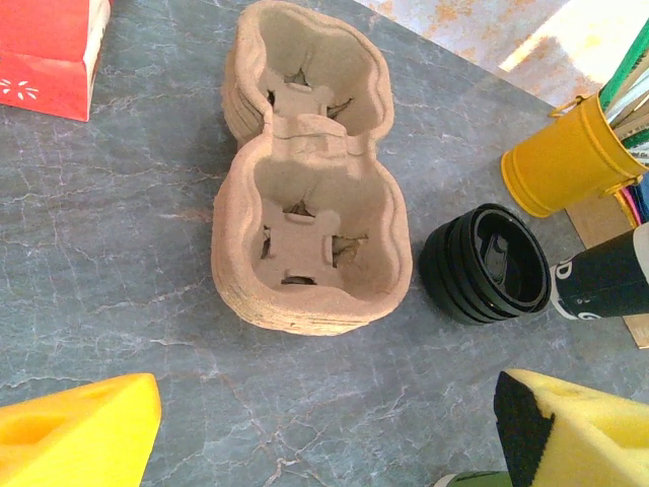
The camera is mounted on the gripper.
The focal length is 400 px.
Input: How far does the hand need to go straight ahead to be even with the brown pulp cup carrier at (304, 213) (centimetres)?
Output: Around 17.3 centimetres forward.
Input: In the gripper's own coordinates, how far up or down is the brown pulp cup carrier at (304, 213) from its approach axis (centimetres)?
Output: Shift 2.3 centimetres down.
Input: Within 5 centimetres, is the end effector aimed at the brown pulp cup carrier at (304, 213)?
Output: yes
